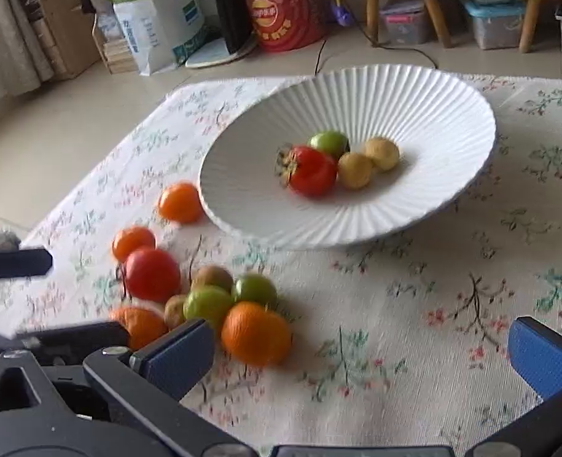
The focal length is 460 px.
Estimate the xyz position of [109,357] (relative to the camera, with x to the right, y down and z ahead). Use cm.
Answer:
(-3.7, 2.7, 8.9)

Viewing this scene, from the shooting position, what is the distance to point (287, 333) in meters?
0.241

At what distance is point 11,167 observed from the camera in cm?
151.9

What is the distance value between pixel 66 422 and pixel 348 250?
0.239 m

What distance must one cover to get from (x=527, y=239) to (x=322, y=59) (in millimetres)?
1166

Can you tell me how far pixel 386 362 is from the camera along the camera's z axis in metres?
0.227

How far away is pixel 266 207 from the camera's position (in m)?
0.306

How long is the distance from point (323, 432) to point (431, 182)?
0.165m

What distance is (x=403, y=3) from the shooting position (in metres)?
1.159

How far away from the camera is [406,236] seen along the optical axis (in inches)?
11.06

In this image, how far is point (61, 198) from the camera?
3.945ft

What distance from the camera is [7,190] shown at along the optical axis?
138.3cm

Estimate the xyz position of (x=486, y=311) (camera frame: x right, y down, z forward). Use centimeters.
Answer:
(11.2, 4.7, 23.1)

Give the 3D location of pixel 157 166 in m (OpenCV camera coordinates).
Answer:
(-0.126, -0.061, 0.449)

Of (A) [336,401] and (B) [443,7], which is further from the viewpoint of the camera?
(B) [443,7]

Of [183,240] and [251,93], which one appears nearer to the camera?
[183,240]

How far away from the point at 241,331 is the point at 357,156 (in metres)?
0.149

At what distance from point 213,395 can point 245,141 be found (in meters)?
0.200

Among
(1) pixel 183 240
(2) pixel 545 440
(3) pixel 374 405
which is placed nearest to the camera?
(2) pixel 545 440

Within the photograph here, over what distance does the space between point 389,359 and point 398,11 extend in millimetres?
1186

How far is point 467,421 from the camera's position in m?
0.191

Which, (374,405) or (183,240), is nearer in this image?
(374,405)

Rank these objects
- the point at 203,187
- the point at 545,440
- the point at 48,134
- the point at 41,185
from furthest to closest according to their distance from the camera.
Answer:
the point at 48,134, the point at 41,185, the point at 203,187, the point at 545,440
